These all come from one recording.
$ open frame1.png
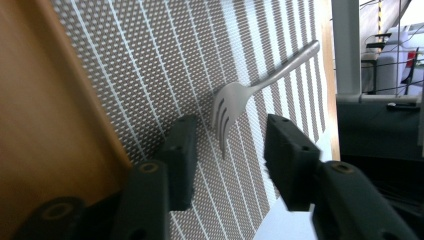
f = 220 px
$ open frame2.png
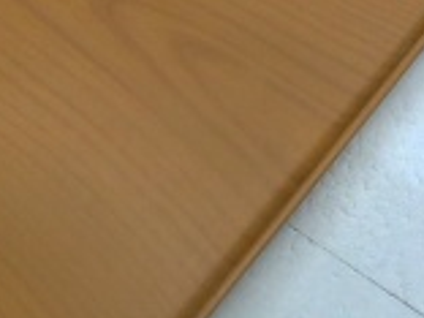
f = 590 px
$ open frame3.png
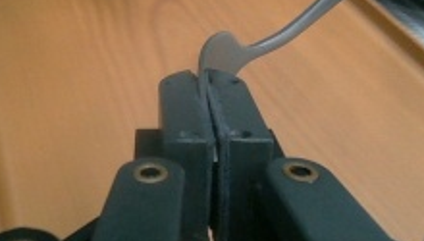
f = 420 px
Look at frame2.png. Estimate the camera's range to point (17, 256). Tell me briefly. The range from the camera to point (17, 256) is 17.9 cm.
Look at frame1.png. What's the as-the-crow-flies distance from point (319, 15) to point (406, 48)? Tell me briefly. In the real scene, point (319, 15) and point (406, 48) are separated by 331.3 cm, point to point.
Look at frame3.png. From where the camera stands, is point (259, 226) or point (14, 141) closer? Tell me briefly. Weighing point (259, 226) against point (14, 141) for camera distance, the nearer is point (259, 226).
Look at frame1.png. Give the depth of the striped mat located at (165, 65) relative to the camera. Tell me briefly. In camera coordinates, the striped mat located at (165, 65) has a depth of 9.8 cm.
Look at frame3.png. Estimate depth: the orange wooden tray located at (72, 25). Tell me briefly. The orange wooden tray located at (72, 25) sits 29.3 cm from the camera.
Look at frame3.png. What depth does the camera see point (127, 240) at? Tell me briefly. The z-distance from the camera to point (127, 240) is 5.8 cm.
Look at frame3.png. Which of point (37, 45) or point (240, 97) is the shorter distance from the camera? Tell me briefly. Between point (37, 45) and point (240, 97), the one that comes first in depth is point (240, 97).
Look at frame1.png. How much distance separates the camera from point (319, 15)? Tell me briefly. Point (319, 15) has a depth from the camera of 21.9 cm.
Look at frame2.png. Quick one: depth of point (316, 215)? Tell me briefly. Relative to the camera, point (316, 215) sits at a depth of 19.2 cm.
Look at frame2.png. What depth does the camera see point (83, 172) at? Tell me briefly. Looking through the camera, point (83, 172) is about 19.4 cm away.
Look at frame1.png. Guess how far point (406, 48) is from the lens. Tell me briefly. The range from the camera to point (406, 48) is 257.3 cm.
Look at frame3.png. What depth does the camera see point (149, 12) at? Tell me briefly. The distance from the camera to point (149, 12) is 30.0 cm.
